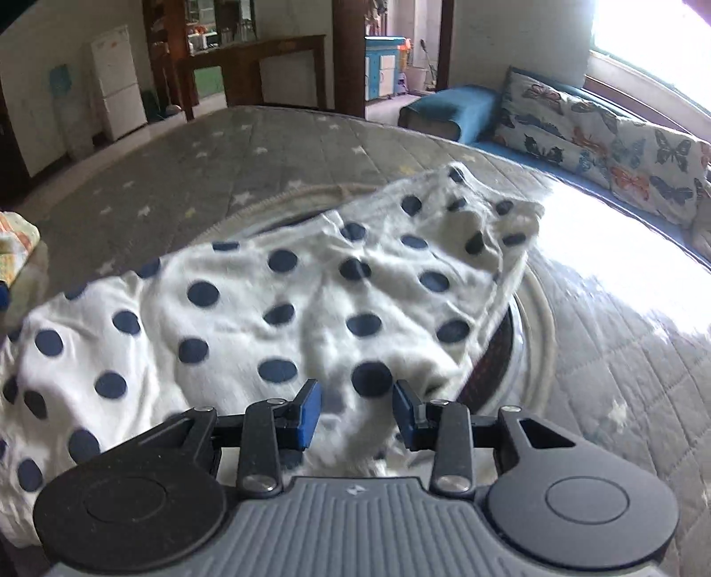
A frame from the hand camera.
Need depth of the star-quilted mattress near (221, 147) from the camera. Round it. Spell it out. Answer: forty-four centimetres
